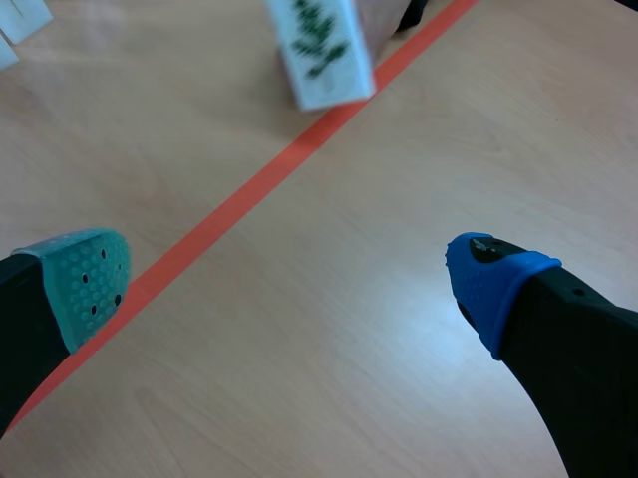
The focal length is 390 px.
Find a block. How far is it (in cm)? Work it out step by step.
Position in the image: (321, 49)
Edge pixels: (283, 58), (363, 35)
Size in the image = sqrt((363 - 283)^2 + (58 - 35)^2) = 83 px
Real size ≈ 6.2 cm
Distance = focal length * real size / size in the image = 390 * 6.2 / 83 = 29.1 cm
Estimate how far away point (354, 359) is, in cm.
26.6
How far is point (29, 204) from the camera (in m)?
0.30
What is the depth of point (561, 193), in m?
0.33
